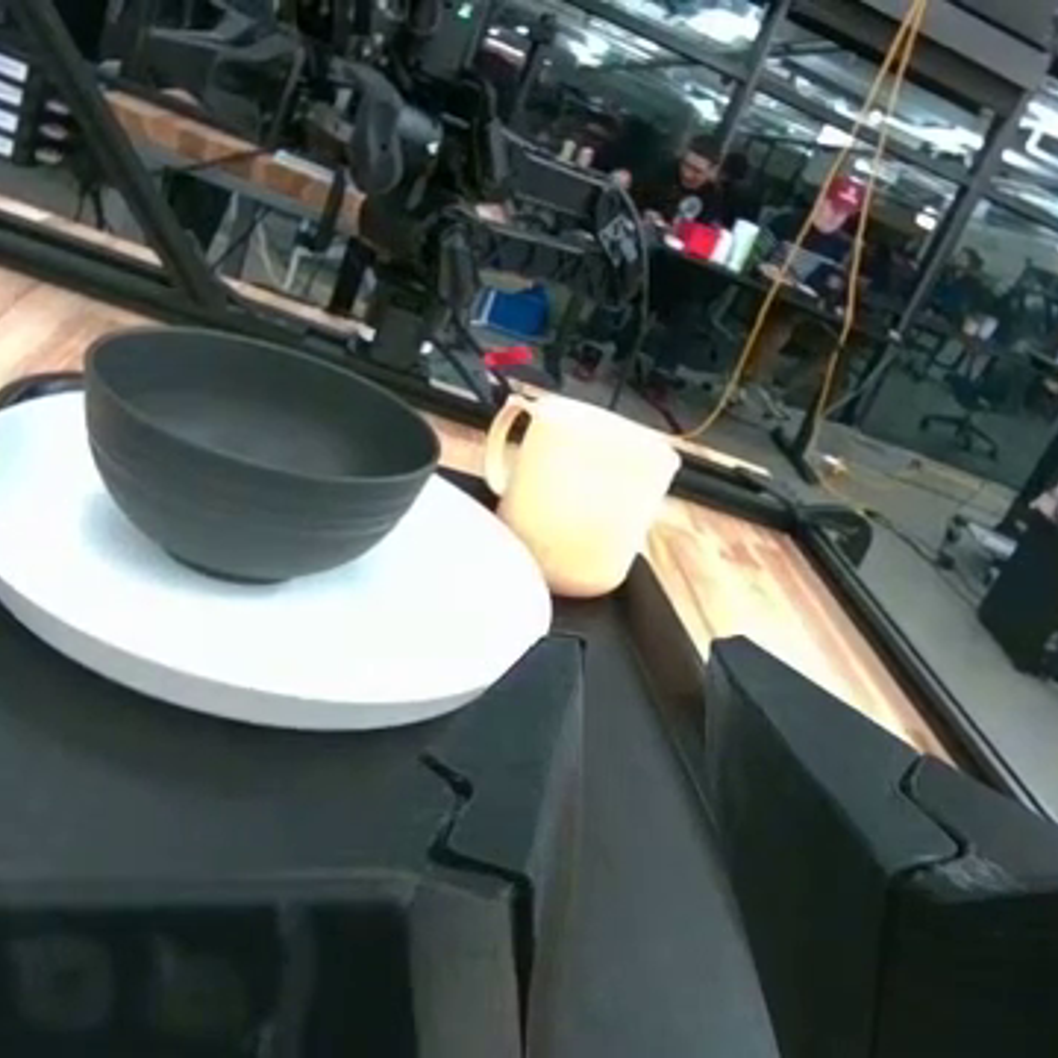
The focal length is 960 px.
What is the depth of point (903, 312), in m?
4.492
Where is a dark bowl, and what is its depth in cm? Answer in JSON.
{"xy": [248, 412], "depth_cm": 45.4}
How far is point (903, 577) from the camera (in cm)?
335.5
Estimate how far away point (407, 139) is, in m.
0.625
